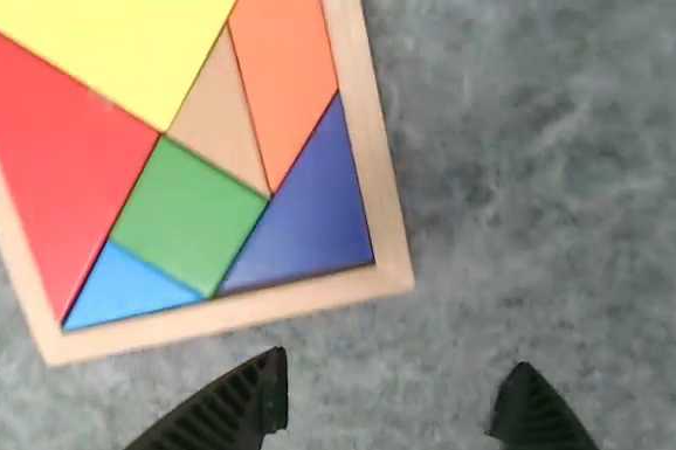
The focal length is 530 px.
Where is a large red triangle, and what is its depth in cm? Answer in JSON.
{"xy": [42, 152], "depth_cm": 17.0}
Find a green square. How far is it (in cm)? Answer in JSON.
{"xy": [186, 215], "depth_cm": 17.1}
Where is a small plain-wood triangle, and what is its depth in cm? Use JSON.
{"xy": [220, 123], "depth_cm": 16.3}
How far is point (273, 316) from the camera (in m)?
0.177
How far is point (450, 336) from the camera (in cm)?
17.8
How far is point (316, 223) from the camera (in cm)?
16.9
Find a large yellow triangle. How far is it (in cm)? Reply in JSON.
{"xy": [114, 48], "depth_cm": 16.0}
